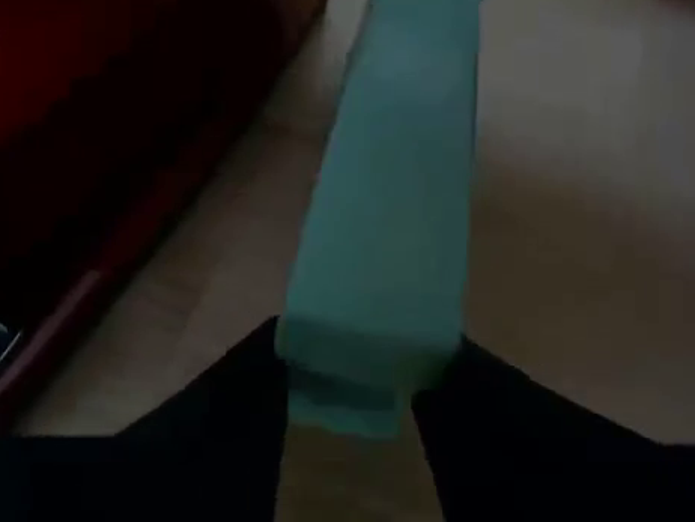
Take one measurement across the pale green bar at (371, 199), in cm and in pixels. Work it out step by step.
Actual span ≈ 2.7 cm
Edges: (316, 186), (469, 222)
Apparent span = sqrt((469 - 316)^2 + (222 - 186)^2) = 157 px
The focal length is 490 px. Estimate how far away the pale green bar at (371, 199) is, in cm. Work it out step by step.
Distance = focal length * actual span / apparent span = 490 * 2.7 / 157 = 8.4 cm
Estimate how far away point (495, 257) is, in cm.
14.3
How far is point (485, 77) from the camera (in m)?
0.173
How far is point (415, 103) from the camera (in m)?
0.097
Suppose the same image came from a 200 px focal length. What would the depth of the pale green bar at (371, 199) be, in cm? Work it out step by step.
Distance = focal length * actual span / apparent span = 200 * 2.7 / 157 = 3.4 cm
